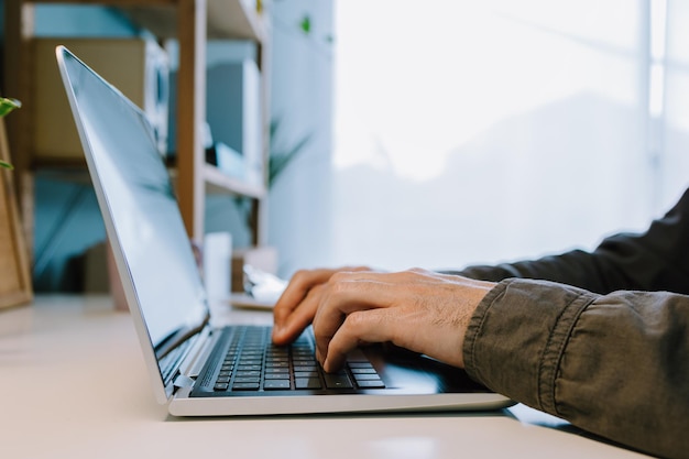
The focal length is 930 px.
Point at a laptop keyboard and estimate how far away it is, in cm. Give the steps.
Location: (285, 365)
Opposite edges: (223, 359), (382, 381)
Size in pixels = sqrt((382 - 223)^2 + (381 - 359)^2) = 161 px
True size: about 10.0 cm
Distance = focal length * true size / size in pixels = 930 * 10.0 / 161 = 57.8 cm
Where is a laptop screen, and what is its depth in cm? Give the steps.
Location: (138, 205)
Opposite edges: (63, 48), (182, 332)
Size in pixels = sqrt((182 - 63)^2 + (332 - 48)^2) = 308 px
True size: about 20.8 cm
Distance = focal length * true size / size in pixels = 930 * 20.8 / 308 = 62.8 cm
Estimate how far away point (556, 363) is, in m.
0.488
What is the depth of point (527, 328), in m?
0.502
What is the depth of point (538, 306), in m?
0.505
